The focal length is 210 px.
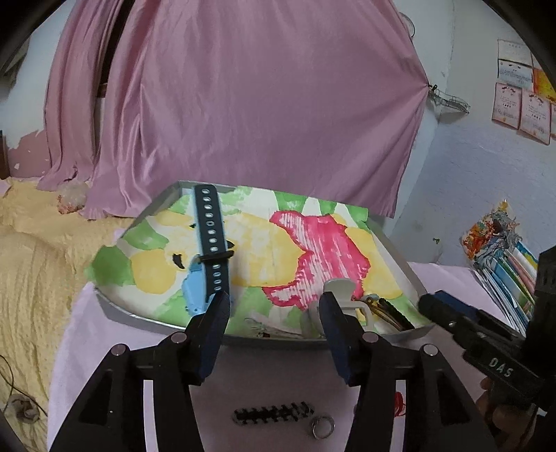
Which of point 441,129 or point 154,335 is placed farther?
point 441,129

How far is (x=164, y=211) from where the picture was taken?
26.7cm

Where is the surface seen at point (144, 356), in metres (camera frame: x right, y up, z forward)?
(-0.053, -0.047, 0.066)

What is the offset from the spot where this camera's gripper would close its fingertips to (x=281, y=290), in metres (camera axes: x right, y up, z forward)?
(0.007, -0.014, 0.084)

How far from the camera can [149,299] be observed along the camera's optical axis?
0.16 m

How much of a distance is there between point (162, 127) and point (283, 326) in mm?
832

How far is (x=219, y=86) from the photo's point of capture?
2.150 ft

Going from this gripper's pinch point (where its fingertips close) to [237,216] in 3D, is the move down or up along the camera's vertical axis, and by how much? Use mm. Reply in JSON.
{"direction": "up", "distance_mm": 73}

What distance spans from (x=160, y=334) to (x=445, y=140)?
4.966 feet

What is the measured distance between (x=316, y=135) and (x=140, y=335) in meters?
0.94

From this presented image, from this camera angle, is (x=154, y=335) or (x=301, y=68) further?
(x=301, y=68)

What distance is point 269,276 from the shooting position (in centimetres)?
22.8

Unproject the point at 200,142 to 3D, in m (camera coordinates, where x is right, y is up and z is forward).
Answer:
(-0.296, 0.396, 0.749)

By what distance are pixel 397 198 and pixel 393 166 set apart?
0.21 metres

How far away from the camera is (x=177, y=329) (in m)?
0.13

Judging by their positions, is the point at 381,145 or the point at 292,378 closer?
the point at 292,378

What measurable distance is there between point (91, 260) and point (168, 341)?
115mm

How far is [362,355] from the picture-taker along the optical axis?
6.8 cm

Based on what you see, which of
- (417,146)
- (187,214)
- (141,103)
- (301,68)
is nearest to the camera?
(187,214)

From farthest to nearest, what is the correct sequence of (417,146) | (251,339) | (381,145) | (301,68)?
(417,146), (381,145), (301,68), (251,339)

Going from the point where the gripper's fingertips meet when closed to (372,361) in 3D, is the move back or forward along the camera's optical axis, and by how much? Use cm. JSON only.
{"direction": "back", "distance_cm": 7.0}

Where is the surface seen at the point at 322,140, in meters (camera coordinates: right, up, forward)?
(0.212, 0.454, 0.864)

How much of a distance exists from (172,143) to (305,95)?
0.58 m

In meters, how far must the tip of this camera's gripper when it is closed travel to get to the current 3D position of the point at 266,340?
0.03

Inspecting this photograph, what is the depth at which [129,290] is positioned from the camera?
155 mm

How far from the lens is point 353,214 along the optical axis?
359 mm

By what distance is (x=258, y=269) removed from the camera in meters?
0.23
